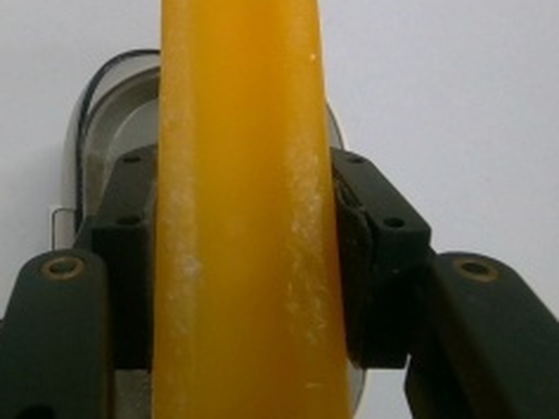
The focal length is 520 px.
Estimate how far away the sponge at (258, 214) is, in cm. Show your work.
Real span: about 3.0 cm
Opposite edges: (157, 214), (335, 214)
Apparent span = 335 - 157 = 178 px
Depth = focal length * real span / apparent span = 520 * 3.0 / 178 = 8.8 cm
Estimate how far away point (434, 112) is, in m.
0.228
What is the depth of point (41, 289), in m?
0.072
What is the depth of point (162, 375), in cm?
8.1
